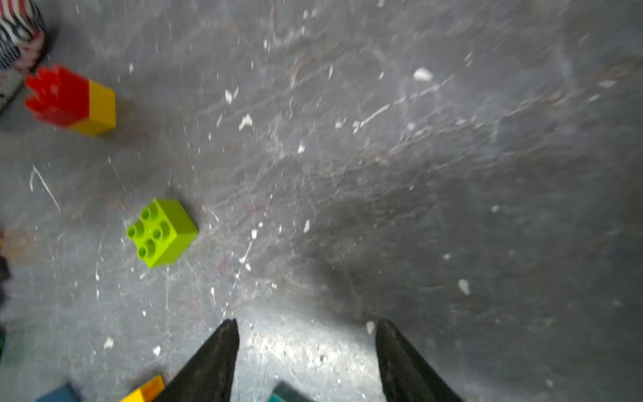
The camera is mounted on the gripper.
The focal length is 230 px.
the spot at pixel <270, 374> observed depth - 13.7 centimeters.
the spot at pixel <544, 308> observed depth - 10.1 centimeters.
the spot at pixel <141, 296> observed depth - 17.3 centimeters.
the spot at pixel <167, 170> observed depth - 17.5 centimeters.
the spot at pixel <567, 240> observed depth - 10.0 centimeters.
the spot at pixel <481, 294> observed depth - 10.8 centimeters.
